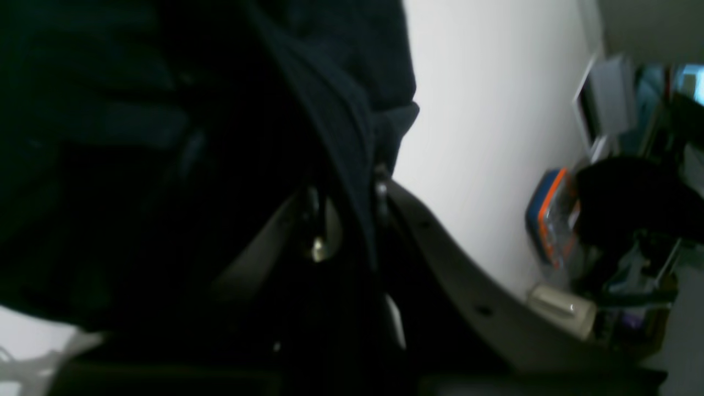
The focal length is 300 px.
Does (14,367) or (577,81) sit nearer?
(14,367)

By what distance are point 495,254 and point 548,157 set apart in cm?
20.3

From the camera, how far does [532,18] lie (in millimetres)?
384

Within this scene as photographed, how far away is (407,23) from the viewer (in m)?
0.253

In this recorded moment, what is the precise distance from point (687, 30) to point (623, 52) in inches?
3.75

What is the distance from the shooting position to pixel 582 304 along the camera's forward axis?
1.854 ft

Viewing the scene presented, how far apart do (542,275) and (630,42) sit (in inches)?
18.35

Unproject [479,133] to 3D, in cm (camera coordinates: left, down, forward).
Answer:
(-15.7, -8.0, 37.4)

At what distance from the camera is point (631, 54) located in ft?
1.785

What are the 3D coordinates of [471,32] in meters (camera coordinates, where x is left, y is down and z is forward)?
(-0.125, -0.176, 0.319)

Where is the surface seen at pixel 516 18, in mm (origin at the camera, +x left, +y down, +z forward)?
(-199, -219, 364)

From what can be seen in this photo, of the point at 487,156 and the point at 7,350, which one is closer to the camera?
the point at 7,350

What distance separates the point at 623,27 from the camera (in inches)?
20.19

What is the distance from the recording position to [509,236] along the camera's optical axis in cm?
49.8

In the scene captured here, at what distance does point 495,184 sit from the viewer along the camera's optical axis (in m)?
0.431

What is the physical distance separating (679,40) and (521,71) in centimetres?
33.1

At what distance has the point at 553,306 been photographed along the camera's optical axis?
58.7cm

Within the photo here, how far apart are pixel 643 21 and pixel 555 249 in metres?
0.411

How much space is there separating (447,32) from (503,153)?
0.201m

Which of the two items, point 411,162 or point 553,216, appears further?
point 553,216

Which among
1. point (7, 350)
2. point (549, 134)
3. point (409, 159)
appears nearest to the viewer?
point (7, 350)

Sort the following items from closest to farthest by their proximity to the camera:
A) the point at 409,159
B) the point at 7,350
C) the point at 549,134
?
the point at 7,350, the point at 409,159, the point at 549,134

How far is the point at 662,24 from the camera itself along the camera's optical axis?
18.69 inches
